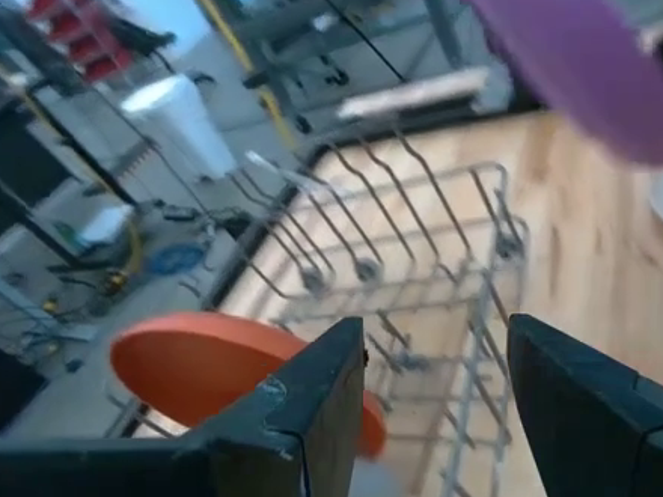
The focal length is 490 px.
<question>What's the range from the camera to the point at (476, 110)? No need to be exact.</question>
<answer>~686 mm</answer>
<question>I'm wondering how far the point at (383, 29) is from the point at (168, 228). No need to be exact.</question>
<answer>~1692 mm</answer>
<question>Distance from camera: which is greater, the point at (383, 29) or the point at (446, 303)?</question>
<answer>the point at (383, 29)</answer>
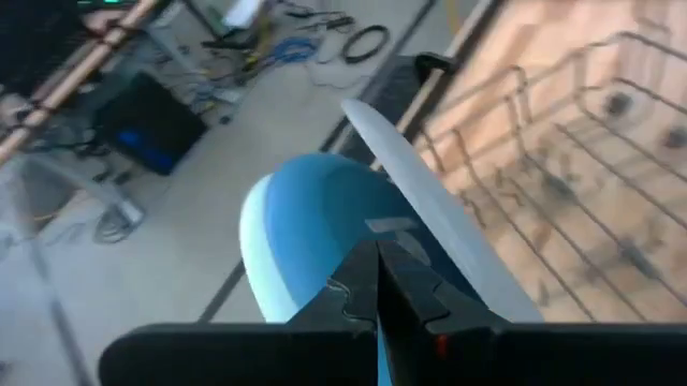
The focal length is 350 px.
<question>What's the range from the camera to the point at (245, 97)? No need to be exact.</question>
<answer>~2456 mm</answer>
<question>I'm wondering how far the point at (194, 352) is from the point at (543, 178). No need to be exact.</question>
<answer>~477 mm</answer>
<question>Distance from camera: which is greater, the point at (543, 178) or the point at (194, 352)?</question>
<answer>the point at (543, 178)</answer>
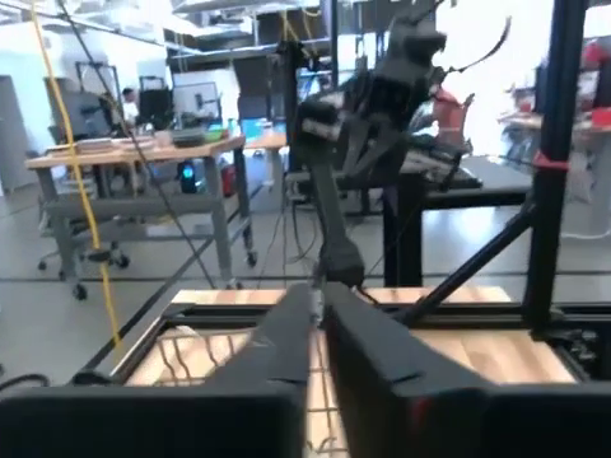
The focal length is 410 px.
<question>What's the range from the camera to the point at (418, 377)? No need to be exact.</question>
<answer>~62 mm</answer>
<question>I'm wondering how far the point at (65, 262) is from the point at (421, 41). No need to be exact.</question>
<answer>~3000 mm</answer>
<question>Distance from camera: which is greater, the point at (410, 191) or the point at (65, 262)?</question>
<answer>the point at (65, 262)</answer>
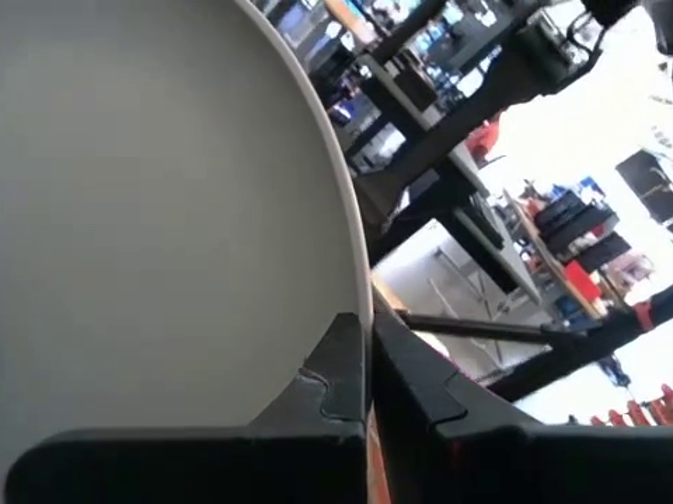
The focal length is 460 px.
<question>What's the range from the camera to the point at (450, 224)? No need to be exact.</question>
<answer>~1231 mm</answer>
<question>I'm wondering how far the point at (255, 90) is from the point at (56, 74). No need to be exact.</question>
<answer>~72 mm</answer>
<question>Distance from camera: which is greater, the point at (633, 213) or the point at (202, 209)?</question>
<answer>the point at (633, 213)</answer>
